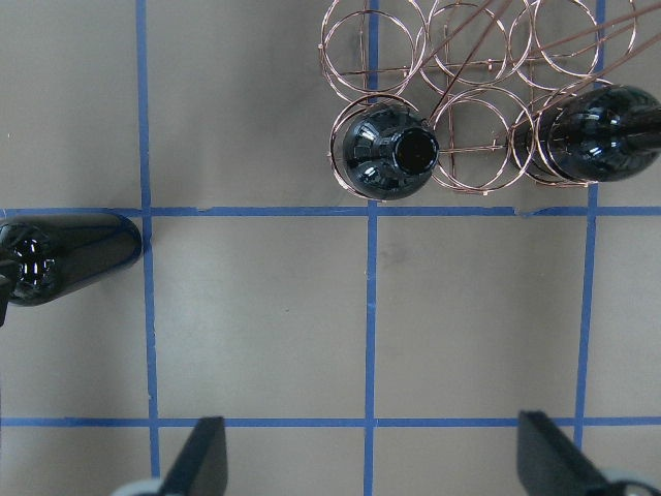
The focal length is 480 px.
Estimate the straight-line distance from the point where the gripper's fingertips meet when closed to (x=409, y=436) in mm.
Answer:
420

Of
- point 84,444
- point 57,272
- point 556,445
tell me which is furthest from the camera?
point 84,444

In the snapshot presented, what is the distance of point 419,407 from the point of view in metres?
0.539

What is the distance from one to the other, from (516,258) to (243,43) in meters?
0.370

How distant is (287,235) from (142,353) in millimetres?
211

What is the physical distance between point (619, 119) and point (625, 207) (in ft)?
0.724

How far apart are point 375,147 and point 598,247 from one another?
1.081 ft

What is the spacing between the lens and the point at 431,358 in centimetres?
53.2

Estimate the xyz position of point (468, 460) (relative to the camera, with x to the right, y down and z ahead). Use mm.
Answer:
(151, 247, 545)

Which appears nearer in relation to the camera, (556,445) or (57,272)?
(556,445)

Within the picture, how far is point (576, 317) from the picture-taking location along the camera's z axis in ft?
1.729

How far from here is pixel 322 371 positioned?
1.754ft

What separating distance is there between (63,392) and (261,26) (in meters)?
0.458

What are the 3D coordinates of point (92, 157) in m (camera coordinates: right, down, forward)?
(-0.261, -0.093, 0.510)

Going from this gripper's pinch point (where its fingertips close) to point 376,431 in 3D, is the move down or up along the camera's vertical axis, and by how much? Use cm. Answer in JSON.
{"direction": "down", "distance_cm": 15.2}

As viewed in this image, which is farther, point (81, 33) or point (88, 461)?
point (88, 461)

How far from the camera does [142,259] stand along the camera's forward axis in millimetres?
521

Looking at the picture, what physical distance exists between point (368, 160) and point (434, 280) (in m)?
0.227

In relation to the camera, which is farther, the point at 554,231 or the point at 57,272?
the point at 554,231

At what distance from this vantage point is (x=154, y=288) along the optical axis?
0.525m

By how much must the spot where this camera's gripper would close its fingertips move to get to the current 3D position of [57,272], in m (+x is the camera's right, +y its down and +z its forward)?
(-0.226, -0.039, 0.207)

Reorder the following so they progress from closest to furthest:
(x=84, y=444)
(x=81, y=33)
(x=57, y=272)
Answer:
(x=57, y=272) → (x=81, y=33) → (x=84, y=444)

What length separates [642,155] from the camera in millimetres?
331

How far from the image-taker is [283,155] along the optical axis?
20.03 inches

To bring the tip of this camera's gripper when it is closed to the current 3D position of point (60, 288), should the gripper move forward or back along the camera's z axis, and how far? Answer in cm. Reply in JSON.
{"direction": "forward", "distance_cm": 21.2}

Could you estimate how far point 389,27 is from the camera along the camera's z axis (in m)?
0.494

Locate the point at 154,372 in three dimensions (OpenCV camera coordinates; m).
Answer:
(-0.204, 0.143, 0.535)
